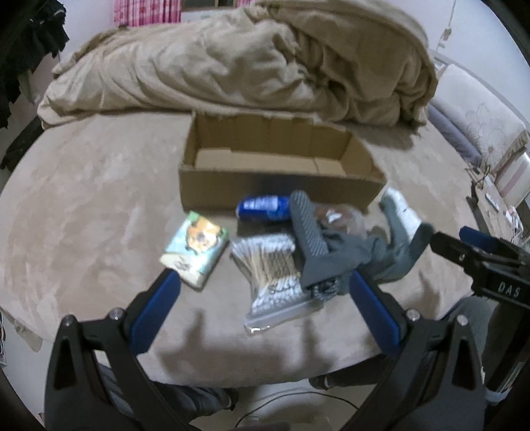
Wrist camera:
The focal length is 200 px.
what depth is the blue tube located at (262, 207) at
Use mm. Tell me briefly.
It's about 191 mm away.
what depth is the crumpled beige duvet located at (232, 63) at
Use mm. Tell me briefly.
It's about 302 mm away.
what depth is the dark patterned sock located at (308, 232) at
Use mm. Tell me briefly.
It's about 184 mm away.
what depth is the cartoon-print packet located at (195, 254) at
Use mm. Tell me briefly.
It's about 179 mm away.
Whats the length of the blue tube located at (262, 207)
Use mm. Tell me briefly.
That's around 51 mm.
